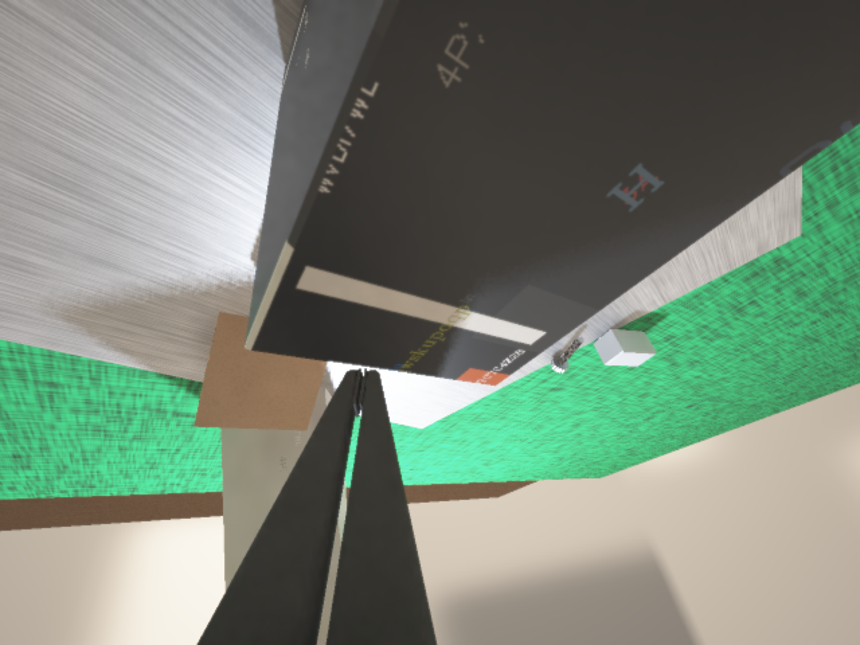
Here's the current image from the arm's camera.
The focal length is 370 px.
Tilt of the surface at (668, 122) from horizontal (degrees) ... 0
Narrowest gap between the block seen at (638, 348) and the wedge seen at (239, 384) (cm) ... 21.4
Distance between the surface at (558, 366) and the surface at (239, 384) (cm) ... 24.3
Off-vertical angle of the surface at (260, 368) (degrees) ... 56
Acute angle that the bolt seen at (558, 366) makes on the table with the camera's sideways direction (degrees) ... 81
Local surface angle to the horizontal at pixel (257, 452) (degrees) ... 71
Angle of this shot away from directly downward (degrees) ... 55
